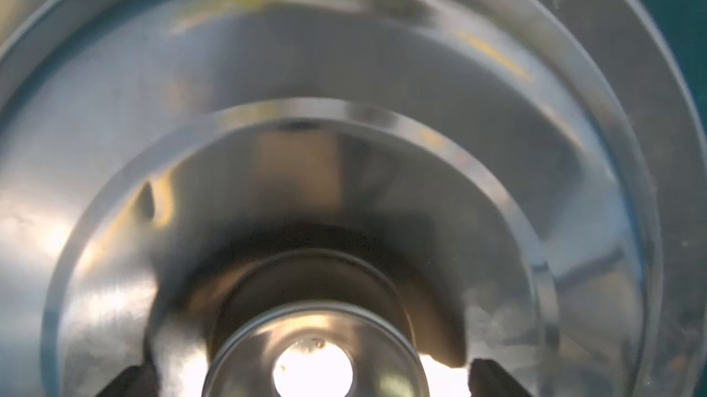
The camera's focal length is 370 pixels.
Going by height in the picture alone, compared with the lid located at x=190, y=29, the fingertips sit lower.
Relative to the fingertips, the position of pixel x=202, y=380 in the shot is lower.
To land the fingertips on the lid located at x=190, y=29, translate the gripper 3.3 cm to the left, 6.9 cm up and 3.8 cm forward.
